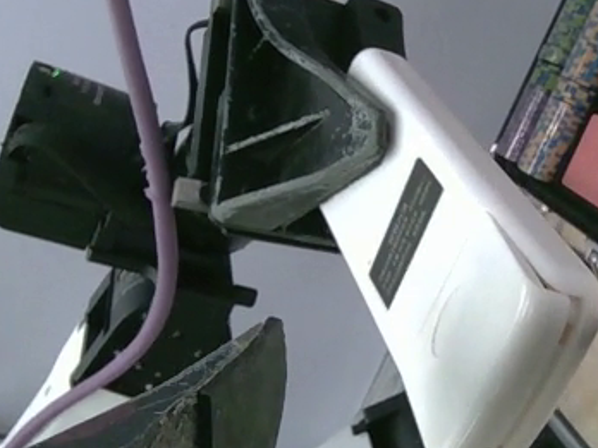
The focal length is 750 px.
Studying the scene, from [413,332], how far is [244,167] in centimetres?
10.6

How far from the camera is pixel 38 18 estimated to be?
64.7 centimetres

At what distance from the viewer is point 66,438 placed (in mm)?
98

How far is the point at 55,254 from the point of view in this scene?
2.377 ft

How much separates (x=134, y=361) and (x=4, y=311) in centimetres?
41.7

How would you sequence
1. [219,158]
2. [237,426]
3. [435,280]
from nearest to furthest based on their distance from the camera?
[237,426] < [435,280] < [219,158]

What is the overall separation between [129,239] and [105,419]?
251 millimetres

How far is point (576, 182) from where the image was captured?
0.568 m

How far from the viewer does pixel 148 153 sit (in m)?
0.310

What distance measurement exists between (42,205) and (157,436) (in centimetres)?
26.6

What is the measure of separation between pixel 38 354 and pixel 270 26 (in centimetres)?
58.4

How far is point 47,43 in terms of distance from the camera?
65.5 centimetres

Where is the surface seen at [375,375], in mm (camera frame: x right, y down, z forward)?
(88, 171, 842)

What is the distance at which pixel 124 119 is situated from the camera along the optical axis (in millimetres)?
339

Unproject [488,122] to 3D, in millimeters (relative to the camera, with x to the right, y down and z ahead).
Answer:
(196, -105, 748)

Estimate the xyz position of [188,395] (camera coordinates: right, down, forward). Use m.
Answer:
(-0.014, 0.024, 0.107)

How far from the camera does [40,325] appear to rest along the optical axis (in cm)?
74.9

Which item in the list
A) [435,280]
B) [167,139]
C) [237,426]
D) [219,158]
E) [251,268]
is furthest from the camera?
[251,268]

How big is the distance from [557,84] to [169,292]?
399 mm

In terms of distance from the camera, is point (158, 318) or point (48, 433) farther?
point (48, 433)

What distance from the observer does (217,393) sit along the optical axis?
10.9 cm

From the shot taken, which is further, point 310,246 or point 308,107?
point 310,246

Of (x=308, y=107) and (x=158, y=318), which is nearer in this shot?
(x=308, y=107)
